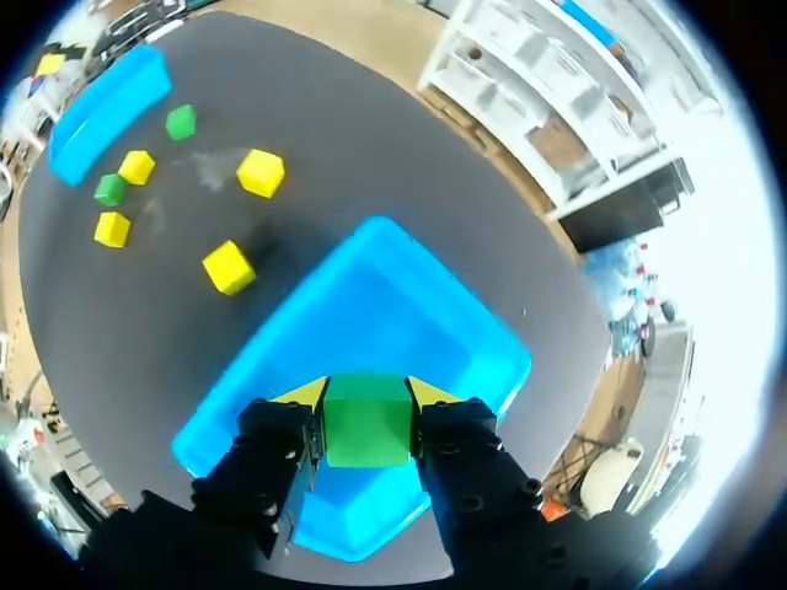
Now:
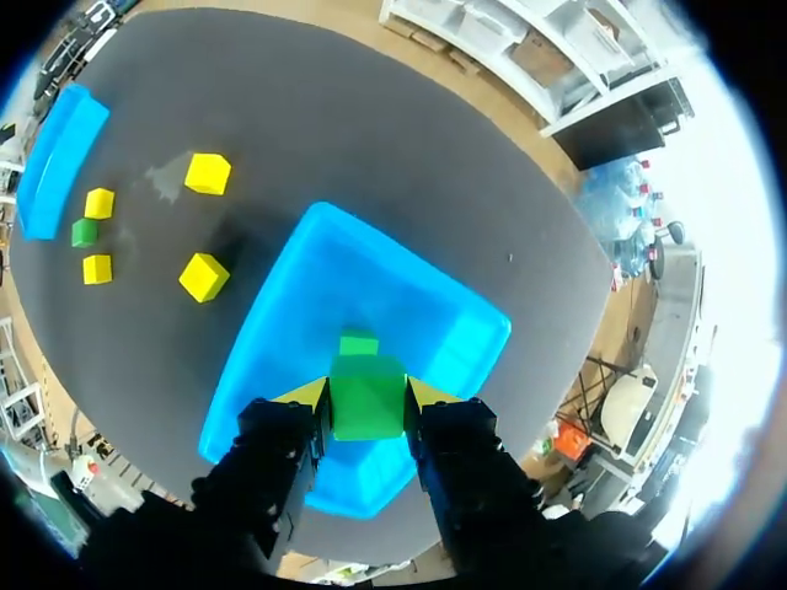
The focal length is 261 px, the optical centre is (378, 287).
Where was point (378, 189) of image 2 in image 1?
[415, 229]
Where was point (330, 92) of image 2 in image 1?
[384, 135]
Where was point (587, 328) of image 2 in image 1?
[585, 388]
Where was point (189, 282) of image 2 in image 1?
[214, 268]
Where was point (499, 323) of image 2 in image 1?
[520, 360]
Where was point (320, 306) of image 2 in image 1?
[344, 326]
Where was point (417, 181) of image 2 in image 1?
[450, 228]
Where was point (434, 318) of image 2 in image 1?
[452, 358]
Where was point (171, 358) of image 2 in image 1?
[164, 346]
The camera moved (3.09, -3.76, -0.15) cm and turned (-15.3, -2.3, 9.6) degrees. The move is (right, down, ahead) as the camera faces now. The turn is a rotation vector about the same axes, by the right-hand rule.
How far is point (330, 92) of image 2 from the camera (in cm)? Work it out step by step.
Match in image 1: (384, 135)
Lens distortion: too large to triangulate
Depth: about 20.8 cm
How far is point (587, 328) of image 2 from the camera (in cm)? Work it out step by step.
Match in image 1: (585, 388)
Lens distortion: too large to triangulate
Depth: about 27.5 cm
